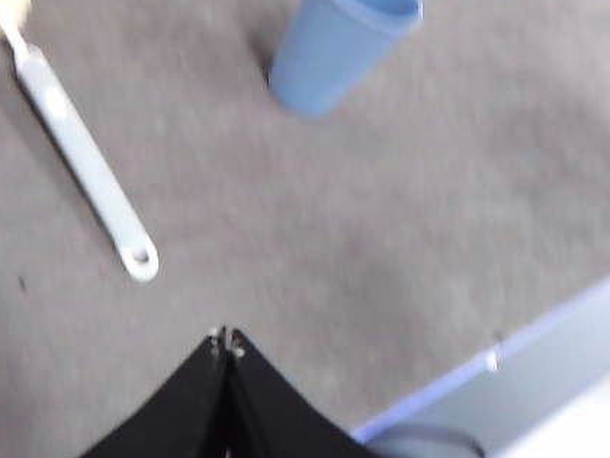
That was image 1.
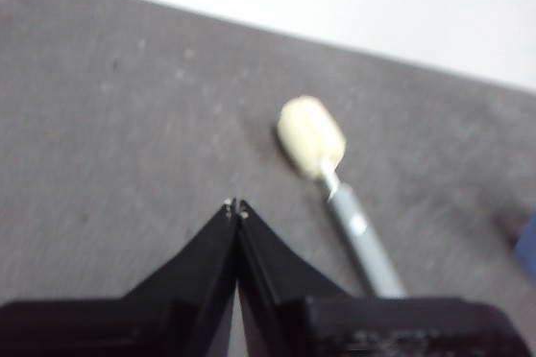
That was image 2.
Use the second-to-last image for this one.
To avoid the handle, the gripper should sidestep right.
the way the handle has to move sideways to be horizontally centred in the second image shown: left.
